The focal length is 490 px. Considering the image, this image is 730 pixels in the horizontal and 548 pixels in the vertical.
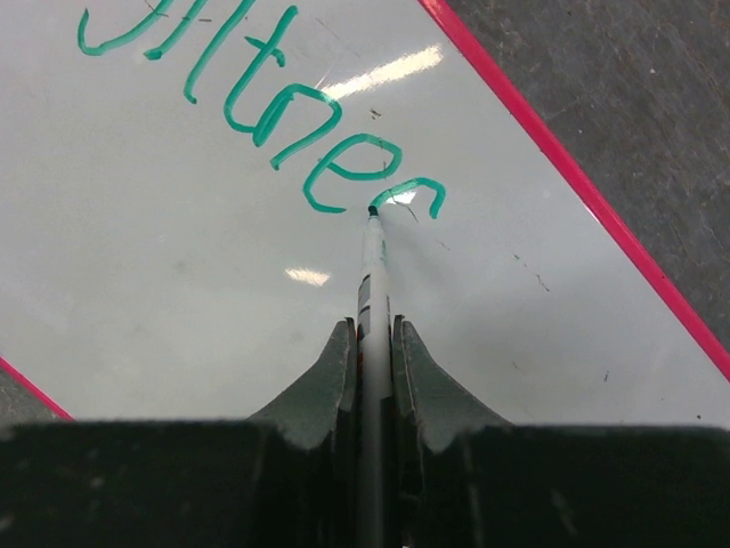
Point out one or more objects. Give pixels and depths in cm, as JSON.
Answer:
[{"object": "slim white marker", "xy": [373, 263], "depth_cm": 15.9}]

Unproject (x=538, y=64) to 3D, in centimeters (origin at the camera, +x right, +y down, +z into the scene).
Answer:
(14.4, -17.2, 39.9)

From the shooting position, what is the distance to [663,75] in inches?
16.86

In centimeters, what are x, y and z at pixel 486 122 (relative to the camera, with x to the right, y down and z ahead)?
(4.0, -5.0, 16.1)

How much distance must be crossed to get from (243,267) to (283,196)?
0.039 metres

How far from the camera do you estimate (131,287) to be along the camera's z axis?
0.770ft

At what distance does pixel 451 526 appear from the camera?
0.030m

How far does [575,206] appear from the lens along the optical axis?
16.5 centimetres

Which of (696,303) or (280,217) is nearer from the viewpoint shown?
(280,217)

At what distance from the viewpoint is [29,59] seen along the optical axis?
19.7cm

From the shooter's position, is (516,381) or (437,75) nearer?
(437,75)

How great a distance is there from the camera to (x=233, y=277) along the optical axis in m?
0.216

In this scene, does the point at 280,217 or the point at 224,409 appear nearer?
the point at 280,217

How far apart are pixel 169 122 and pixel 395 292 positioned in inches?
4.30

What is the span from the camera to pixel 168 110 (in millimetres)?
190

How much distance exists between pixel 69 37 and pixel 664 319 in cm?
24.4

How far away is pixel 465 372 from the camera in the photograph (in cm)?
20.6

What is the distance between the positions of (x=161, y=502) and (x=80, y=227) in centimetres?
23.1
